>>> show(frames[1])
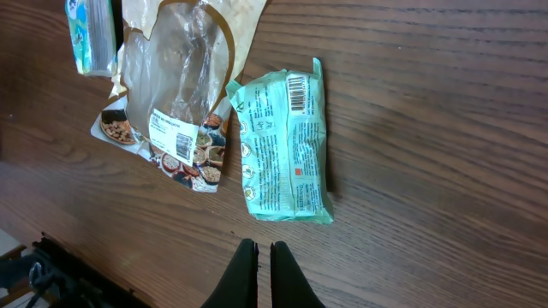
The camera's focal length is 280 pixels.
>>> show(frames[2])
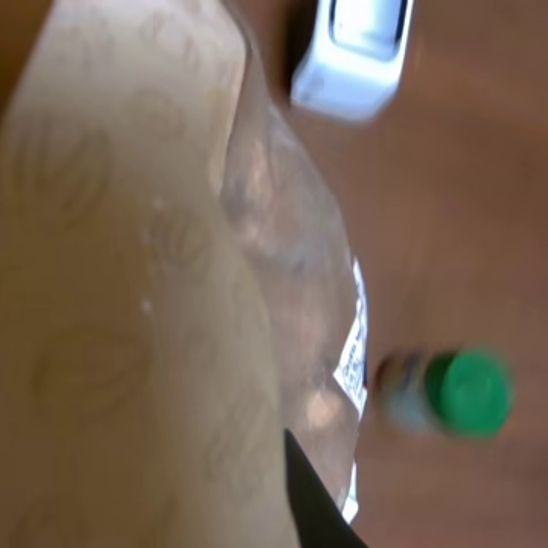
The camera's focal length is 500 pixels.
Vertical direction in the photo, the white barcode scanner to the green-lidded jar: down.
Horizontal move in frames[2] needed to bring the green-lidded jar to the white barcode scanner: left.
